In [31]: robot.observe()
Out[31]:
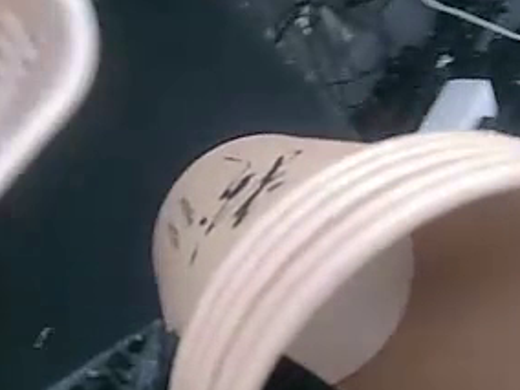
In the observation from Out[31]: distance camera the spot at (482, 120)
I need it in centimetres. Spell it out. one hundred thirty-nine centimetres
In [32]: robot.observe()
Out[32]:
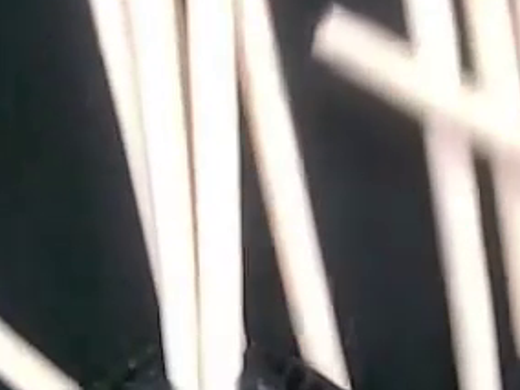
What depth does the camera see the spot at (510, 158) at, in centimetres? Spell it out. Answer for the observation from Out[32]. twelve centimetres
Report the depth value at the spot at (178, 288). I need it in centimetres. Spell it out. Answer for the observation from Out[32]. twelve centimetres
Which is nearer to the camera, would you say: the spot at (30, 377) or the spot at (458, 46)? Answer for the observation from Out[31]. the spot at (30, 377)
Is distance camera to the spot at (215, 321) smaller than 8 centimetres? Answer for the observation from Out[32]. no
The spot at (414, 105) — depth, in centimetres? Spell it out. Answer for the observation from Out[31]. one hundred forty-seven centimetres
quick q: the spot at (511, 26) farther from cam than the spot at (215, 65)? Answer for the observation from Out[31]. yes
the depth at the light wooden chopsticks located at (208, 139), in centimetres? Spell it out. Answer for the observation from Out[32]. eleven centimetres
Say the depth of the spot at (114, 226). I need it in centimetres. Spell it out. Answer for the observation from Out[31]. thirty-two centimetres
